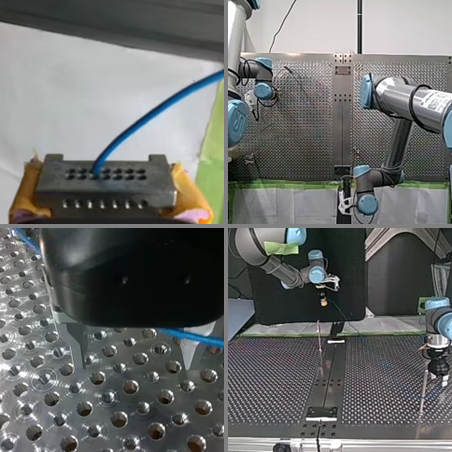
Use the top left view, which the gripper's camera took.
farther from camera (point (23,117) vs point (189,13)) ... Point (23,117)
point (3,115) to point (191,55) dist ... 232 millimeters
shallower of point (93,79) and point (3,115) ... Point (93,79)
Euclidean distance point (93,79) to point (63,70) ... 36 millimeters
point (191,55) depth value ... 331 millimeters
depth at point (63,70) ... 391 millimeters
